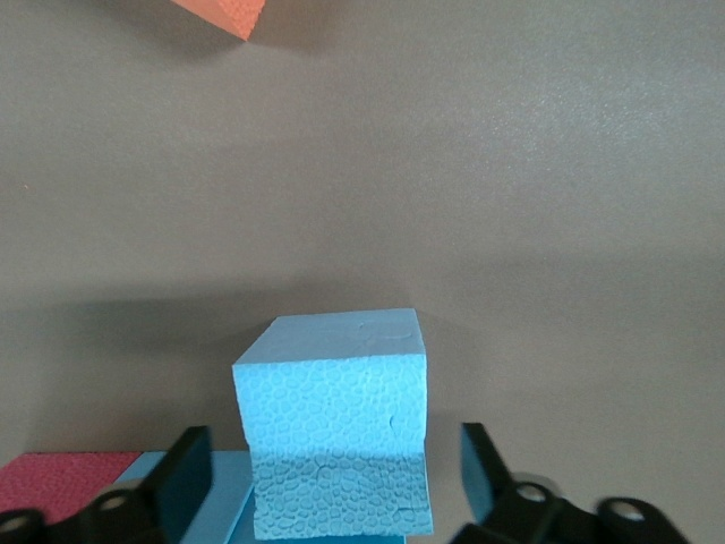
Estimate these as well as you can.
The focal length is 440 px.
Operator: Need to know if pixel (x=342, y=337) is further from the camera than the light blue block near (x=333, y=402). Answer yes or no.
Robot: Yes
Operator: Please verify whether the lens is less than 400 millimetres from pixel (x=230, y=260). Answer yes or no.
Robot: Yes
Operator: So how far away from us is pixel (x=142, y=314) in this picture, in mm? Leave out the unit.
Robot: 194
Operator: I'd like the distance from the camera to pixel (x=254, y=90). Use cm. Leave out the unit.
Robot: 17.8
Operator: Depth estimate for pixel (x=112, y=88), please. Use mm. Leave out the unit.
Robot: 180
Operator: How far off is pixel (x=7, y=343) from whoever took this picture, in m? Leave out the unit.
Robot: 0.199
